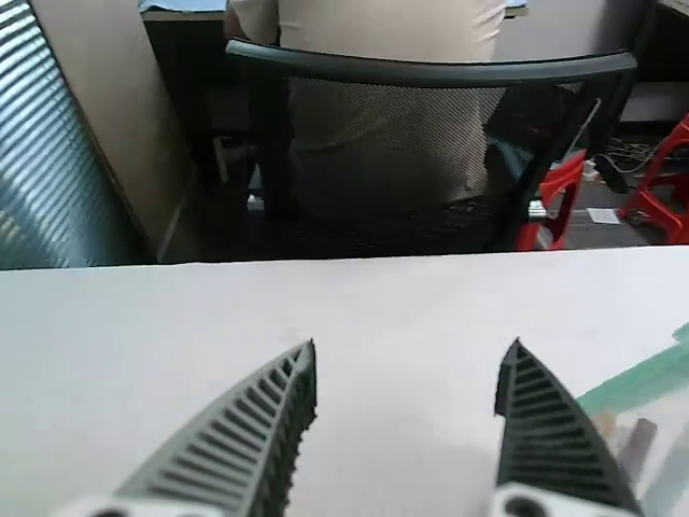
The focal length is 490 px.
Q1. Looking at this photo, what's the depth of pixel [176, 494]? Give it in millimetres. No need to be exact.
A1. approx. 79 millimetres

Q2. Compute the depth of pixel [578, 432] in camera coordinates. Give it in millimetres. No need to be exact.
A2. approx. 89 millimetres

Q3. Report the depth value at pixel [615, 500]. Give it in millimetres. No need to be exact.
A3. approx. 74 millimetres

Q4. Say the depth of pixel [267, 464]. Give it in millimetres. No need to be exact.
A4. approx. 89 millimetres

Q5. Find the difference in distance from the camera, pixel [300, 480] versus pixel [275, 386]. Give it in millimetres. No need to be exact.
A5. approx. 229 millimetres

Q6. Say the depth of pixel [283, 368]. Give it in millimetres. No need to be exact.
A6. approx. 112 millimetres

